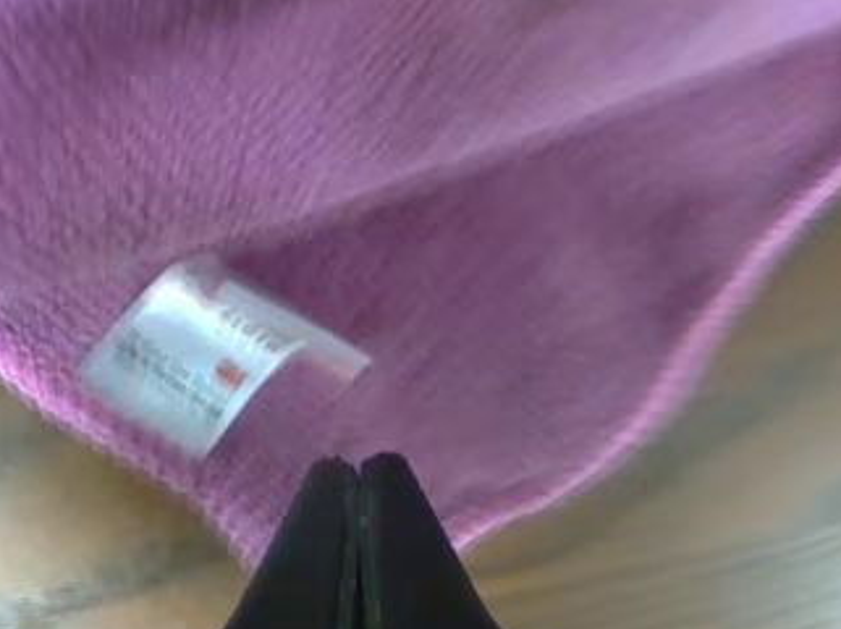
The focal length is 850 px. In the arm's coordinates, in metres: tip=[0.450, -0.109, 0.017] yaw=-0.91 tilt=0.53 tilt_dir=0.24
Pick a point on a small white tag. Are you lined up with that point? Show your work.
Small white tag: pixel (205, 339)
Spot straight below the gripper: (303, 465)
Error right in the picture ≈ -0.014 m
Error up in the picture ≈ 0.019 m
Picture right, in the arm's axes = (cos(yaw), sin(yaw)) = (cos(-0.91), sin(-0.91)) = (0.614, -0.790)
Picture up, in the arm's axes = (-sin(yaw), cos(yaw)) = (0.790, 0.614)
Move = error right × picture right + error up × picture up = -0.014 × (0.614, -0.790) + 0.019 × (0.790, 0.614) = (0.006, 0.023) m
Target = tip + move = (0.450, -0.109) + (0.006, 0.023) = (0.456, -0.086) m
Distance to move = √(0.006² + 0.023²) = 0.024 m
Lined up (within 0.02 m)? 0.024 ≥ 0.02, so no
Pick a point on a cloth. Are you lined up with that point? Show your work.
Cloth: pixel (454, 27)
Spot straight below the gripper: (303, 465)
Error right in the picture ≈ 0.017 m
Error up in the picture ≈ 0.059 m
Picture right, in the arm's axes = (cos(yaw), sin(yaw)) = (cos(-0.91), sin(-0.91)) = (0.614, -0.790)
Picture up, in the arm's axes = (-sin(yaw), cos(yaw)) = (0.790, 0.614)
Move = error right × picture right + error up × picture up = 0.017 × (0.614, -0.790) + 0.059 × (0.790, 0.614) = (0.057, 0.023) m
Target = tip + move = (0.450, -0.109) + (0.057, 0.023) = (0.507, -0.086) m
Distance to move = √(0.057² + 0.023²) = 0.061 m
Lined up (within 0.02 m)? 0.061 ≥ 0.02, so no
